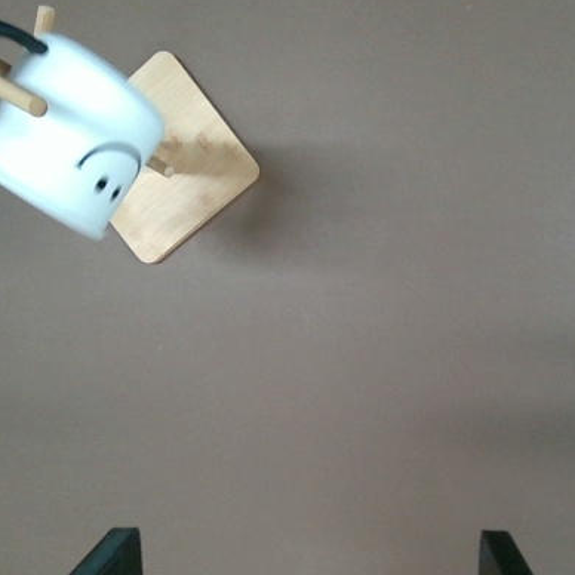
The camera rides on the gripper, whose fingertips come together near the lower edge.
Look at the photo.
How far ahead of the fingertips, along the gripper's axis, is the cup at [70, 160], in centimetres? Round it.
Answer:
17
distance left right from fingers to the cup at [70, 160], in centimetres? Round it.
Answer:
left: 15
